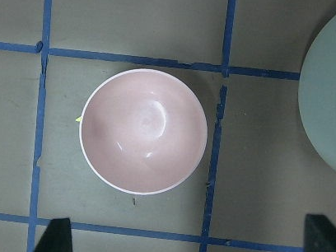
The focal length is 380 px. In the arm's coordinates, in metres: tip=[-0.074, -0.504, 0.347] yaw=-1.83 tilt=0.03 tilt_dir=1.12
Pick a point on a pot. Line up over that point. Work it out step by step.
Pot: at (321, 105)
Spot straight below the gripper: (173, 109)
Offset right in the image ≈ 0.160 m
Offset up in the image ≈ 0.013 m
Image right, in the arm's axes = (cos(yaw), sin(yaw)) = (cos(-1.83), sin(-1.83)) = (-0.256, -0.967)
Image up, in the arm's axes = (-sin(yaw), cos(yaw)) = (0.967, -0.256)
Move = offset right × image right + offset up × image up = 0.160 × (-0.256, -0.967) + 0.013 × (0.967, -0.256) = (-0.028, -0.158) m
New position = tip + move = (-0.074, -0.504) + (-0.028, -0.158) = (-0.102, -0.662) m
Length of the move = √((-0.028)² + (-0.158)²) = 0.160 m
Already lined up (within 0.02 m)? 0.160 ≥ 0.02, so no
